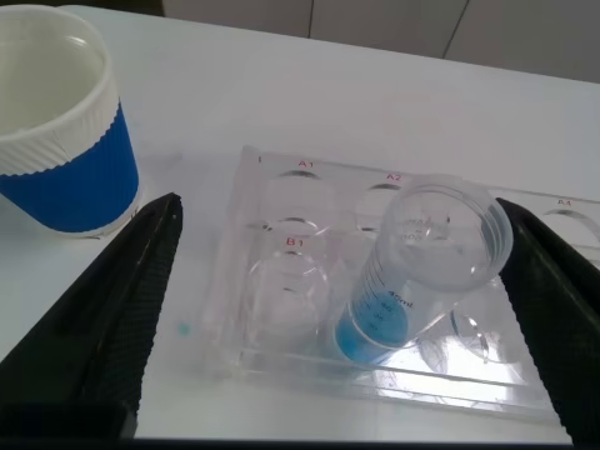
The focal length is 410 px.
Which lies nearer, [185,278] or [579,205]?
[579,205]

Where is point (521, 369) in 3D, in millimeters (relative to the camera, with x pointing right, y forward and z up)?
(109, 199, -71)

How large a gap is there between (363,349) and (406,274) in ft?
0.226

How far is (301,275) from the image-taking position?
5.97 inches

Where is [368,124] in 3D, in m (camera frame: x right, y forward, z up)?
(0.046, 0.274, 0.068)

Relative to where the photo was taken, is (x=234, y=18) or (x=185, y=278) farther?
(x=234, y=18)

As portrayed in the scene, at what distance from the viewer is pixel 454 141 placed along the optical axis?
27.2 cm

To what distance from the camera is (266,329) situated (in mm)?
190

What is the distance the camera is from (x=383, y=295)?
114 mm

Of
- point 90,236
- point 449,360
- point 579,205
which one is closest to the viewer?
point 579,205

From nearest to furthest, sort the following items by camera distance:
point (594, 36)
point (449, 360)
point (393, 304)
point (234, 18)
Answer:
point (393, 304), point (449, 360), point (594, 36), point (234, 18)

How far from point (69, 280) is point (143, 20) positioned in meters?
0.213

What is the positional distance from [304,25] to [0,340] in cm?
114.8

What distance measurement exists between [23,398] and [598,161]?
13.07 inches

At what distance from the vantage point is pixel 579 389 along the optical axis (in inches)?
3.16

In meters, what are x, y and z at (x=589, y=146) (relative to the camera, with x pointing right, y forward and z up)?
(0.200, 0.279, 0.054)

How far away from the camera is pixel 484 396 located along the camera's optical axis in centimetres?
19.6

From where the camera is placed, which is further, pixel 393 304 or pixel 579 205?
pixel 579 205

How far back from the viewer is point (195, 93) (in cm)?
27.5

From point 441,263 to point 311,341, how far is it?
4.60 inches

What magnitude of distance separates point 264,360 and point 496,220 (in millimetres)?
135

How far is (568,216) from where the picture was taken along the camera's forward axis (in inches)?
6.63

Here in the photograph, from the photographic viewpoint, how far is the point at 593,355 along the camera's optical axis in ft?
0.251
